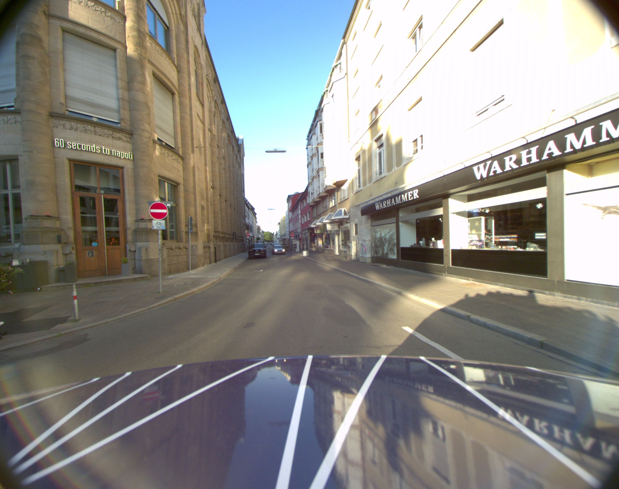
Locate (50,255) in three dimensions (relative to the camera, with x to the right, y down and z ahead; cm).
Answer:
(-1012, 33, 846)

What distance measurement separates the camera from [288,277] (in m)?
10.7

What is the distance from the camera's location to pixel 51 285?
8435 millimetres

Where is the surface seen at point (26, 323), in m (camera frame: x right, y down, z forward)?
(-7.03, 1.89, 5.39)

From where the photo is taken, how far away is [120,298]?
290 inches

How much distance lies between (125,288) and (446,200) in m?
13.0

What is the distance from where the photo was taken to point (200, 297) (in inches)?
297

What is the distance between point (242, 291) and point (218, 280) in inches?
123

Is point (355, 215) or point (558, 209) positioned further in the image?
point (355, 215)

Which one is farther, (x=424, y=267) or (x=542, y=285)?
(x=424, y=267)

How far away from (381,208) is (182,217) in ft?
39.2

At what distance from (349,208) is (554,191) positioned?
13186 mm

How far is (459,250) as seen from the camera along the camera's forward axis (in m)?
7.98

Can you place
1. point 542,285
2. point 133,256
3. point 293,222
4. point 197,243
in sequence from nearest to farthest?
point 542,285 < point 133,256 < point 197,243 < point 293,222

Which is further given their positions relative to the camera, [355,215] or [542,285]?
[355,215]

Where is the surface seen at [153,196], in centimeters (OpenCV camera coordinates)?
(-804, -259, 1112)

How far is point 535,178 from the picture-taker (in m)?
5.36

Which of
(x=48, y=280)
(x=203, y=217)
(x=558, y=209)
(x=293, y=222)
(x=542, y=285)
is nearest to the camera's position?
(x=558, y=209)

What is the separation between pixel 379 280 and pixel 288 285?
383 centimetres

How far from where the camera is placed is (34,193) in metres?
8.39

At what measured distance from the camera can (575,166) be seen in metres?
4.68

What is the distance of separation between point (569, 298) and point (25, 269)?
53.2 feet

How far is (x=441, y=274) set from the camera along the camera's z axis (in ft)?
27.8
